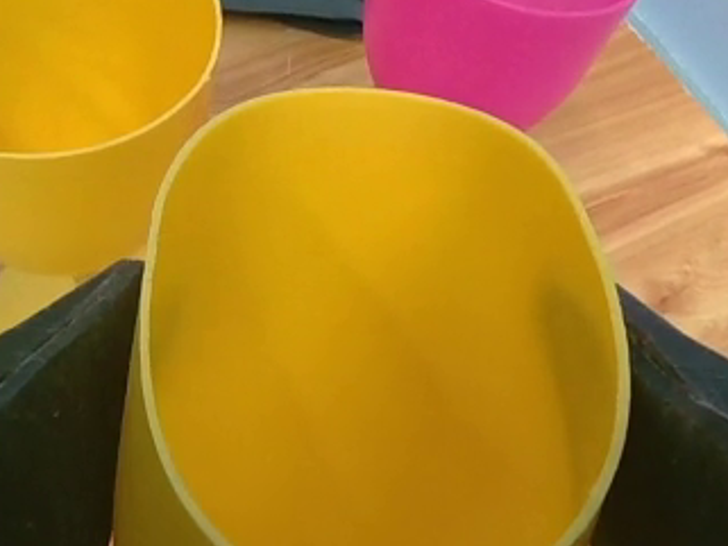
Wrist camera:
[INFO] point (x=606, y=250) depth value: 41 centimetres
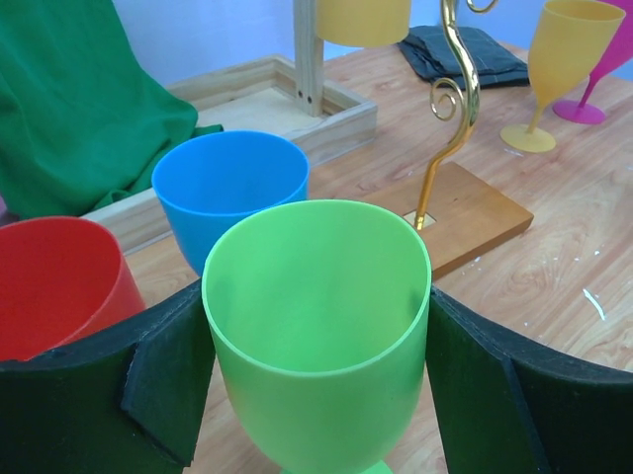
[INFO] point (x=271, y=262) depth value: 15 centimetres
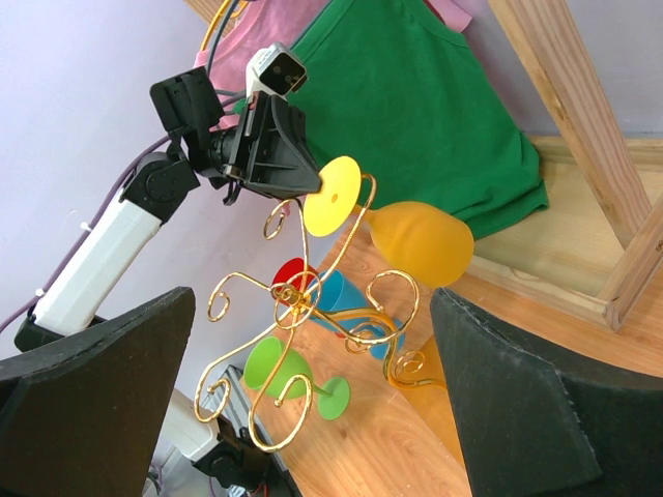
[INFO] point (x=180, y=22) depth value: 75 centimetres
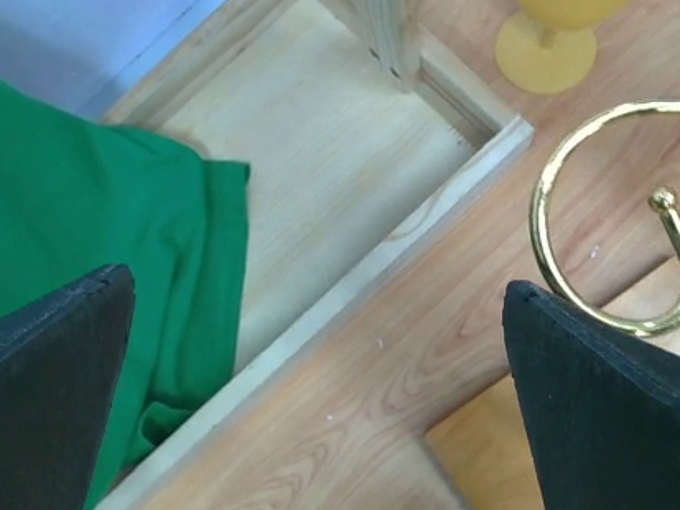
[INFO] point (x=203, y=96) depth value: 52 centimetres
